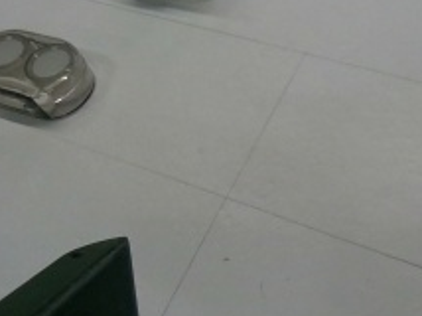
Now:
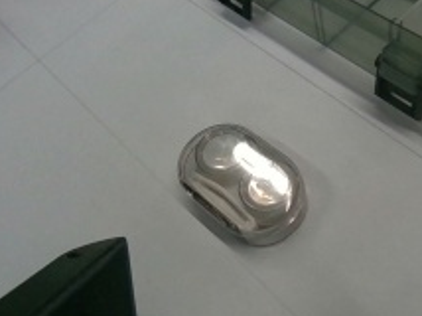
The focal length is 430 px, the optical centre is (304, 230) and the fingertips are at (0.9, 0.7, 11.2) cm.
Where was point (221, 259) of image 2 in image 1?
[29, 138]
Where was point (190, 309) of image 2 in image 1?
[11, 182]
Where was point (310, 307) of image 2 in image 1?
[115, 144]
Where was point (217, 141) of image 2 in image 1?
out of view
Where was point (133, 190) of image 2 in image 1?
out of view
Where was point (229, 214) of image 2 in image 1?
[23, 93]
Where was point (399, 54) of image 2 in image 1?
out of view
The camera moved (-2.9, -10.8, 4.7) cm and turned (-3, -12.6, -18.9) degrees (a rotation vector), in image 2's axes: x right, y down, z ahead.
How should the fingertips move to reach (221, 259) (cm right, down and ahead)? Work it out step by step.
Same point in image 1: (29, 138)
Lens distortion: small
With the camera's turn undone = (29, 138) rotated by (3, 12.6, 18.9) degrees = (185, 61)
Parallax in y = 61 − 259 = -198 px
Pixels from centre = 61 − 230 = -169 px
Depth = (focal length × move down − pixels from centre × move ahead) / parallax = (430 × (-10.8) − (-169) × 4.7) / (-198) = (-4644 − (-794.3)) / (-198) = -3849.7 / (-198) = 19.4 cm
Right of the camera = (x − centre x) × depth / focal length = (221 − 304) × 19.4 / 430 = -3.7 cm
Down from the camera = (y − centre y) × depth / focal length = (259 − 230) × 19.4 / 430 = 1.3 cm
From the fingertips = (right, down, depth) − fingertips = (-3.7, 1.3, 19.4) − (0.9, 0.7, 11.2) = (-4.6, 0.6, 8.2) cm
Would closing now pinch that exact spot? no
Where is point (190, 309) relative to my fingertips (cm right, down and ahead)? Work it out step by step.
Same point in image 1: (11, 182)
Lens distortion: small
With the camera's turn undone = (11, 182) rotated by (3, 12.6, 18.9) degrees = (160, 96)
Parallax in y = 96 − 309 = -213 px
Pixels from centre = 96 − 230 = -134 px
Depth = (focal length × move down − pixels from centre × move ahead) / parallax = (430 × (-10.8) − (-134) × 4.7) / (-213) = (-4644 − (-629.8)) / (-213) = -4014.2 / (-213) = 18.8 cm
Right of the camera = (x − centre x) × depth / focal length = (190 − 304) × 18.8 / 430 = -5.0 cm
Down from the camera = (y − centre y) × depth / focal length = (309 − 230) × 18.8 / 430 = 3.5 cm
From the fingertips = (right, down, depth) − fingertips = (-5.0, 3.5, 18.8) − (0.9, 0.7, 11.2) = (-5.9, 2.8, 7.6) cm
Would closing now pinch that exact spot? no
